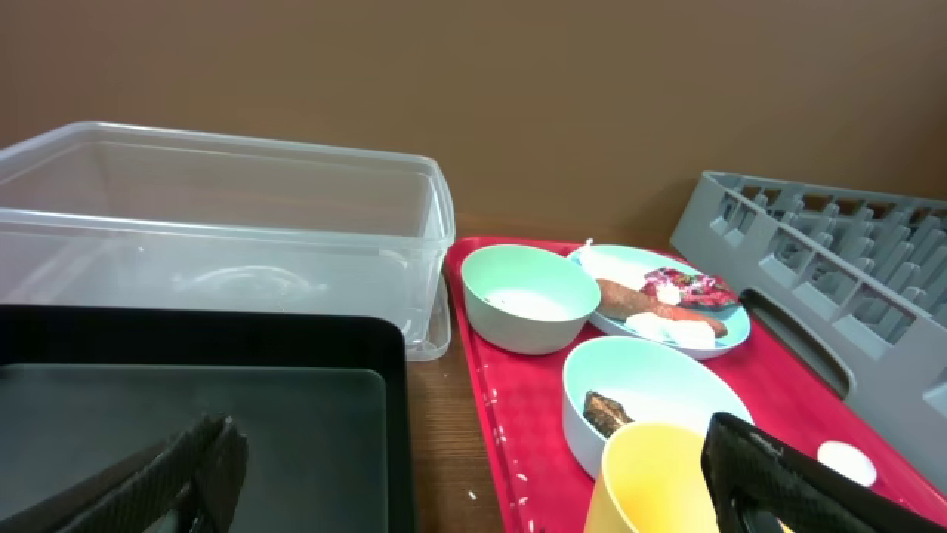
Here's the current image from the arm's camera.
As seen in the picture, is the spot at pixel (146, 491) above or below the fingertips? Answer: Below
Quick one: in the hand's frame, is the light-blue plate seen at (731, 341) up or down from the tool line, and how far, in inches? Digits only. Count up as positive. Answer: -7.2
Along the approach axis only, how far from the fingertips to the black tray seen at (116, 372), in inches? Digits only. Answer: 6.8
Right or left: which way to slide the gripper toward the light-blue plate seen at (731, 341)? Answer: right
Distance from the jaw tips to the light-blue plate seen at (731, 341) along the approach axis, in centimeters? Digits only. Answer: 29.5
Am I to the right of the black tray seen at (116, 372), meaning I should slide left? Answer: Yes
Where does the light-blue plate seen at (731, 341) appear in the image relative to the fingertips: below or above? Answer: Above
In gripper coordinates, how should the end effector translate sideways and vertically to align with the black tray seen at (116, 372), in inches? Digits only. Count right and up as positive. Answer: -9.1, -4.8
